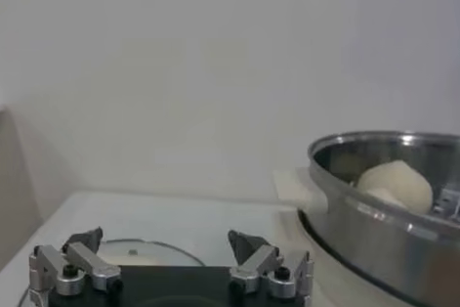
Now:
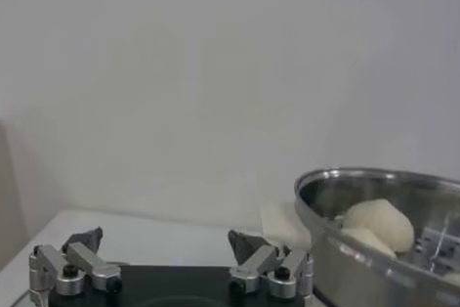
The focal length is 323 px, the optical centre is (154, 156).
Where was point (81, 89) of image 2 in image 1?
[85, 69]
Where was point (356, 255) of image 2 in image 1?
[375, 214]
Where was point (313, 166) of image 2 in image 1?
[325, 133]
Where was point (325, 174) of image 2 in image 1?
[339, 139]
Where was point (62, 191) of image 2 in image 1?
[72, 173]
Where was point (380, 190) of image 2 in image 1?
[395, 152]
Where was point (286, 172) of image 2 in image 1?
[297, 143]
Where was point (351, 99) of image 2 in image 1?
[362, 63]
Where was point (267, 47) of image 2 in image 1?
[273, 14]
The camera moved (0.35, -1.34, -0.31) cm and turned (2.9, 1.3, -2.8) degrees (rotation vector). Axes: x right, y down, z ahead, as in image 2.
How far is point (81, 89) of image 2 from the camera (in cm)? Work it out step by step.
Match in image 1: (85, 69)
Lens distortion: small
Without the rotation = (85, 69) rotated by (-2.9, -1.3, 2.8) degrees = (82, 83)
Shift in y = 83 − 89 = -6 px, too small to triangulate
Estimated depth ≈ 70.0 cm
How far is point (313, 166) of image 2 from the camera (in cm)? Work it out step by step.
Match in image 1: (325, 133)
Lens distortion: small
Without the rotation = (325, 133) rotated by (-2.9, -1.3, 2.8) degrees = (316, 158)
Shift in y = 158 − 166 = -8 px, too small to triangulate
Estimated depth ≈ 65.6 cm
